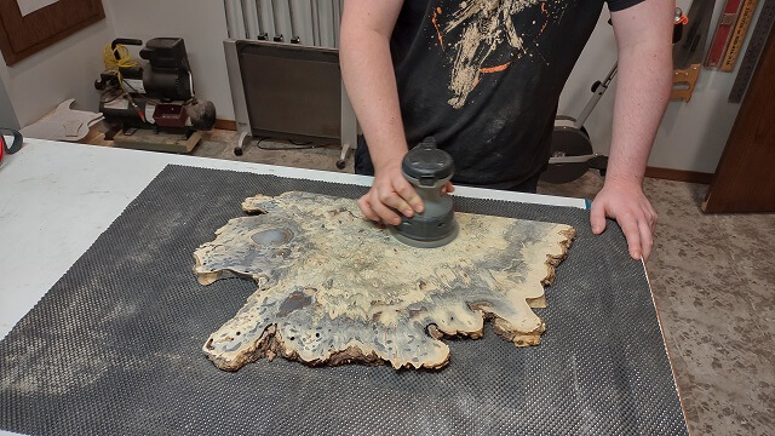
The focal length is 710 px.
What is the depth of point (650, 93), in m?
1.12
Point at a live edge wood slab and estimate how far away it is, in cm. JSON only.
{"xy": [372, 284], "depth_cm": 99.1}
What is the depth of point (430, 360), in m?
0.91
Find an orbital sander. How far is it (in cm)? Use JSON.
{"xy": [430, 190], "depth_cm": 101.4}
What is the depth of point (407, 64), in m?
1.15
